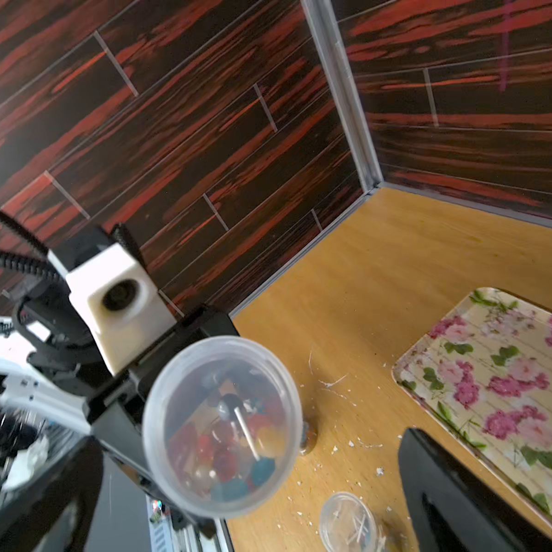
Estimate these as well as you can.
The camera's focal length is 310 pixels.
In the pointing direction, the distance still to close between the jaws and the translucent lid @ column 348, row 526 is 11.0cm.
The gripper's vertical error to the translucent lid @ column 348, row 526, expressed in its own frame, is 26.3cm down.
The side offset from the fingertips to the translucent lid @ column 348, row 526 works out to 10.2cm right.
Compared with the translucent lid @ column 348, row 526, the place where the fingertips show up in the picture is higher.
